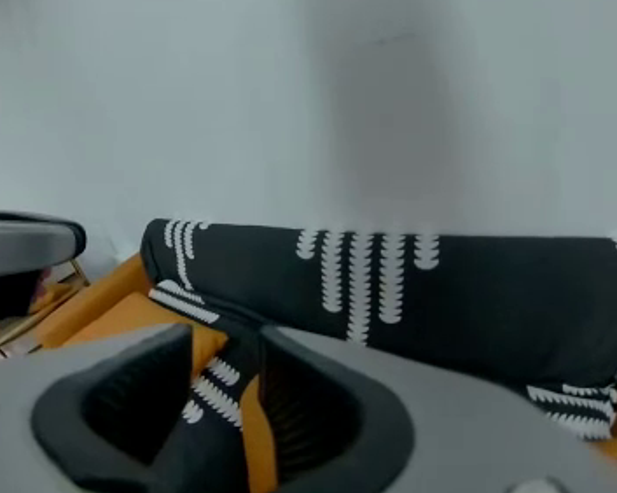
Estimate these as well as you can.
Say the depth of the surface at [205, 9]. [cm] The surface at [205, 9] sits about 40.4 centimetres away.
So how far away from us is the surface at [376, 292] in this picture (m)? The depth is 0.584 metres.
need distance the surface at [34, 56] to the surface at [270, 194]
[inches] 65.4 inches
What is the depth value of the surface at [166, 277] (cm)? The surface at [166, 277] sits about 98.2 centimetres away.
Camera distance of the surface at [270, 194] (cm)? It's 65.5 centimetres away.
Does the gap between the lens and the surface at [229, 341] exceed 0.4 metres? Yes.
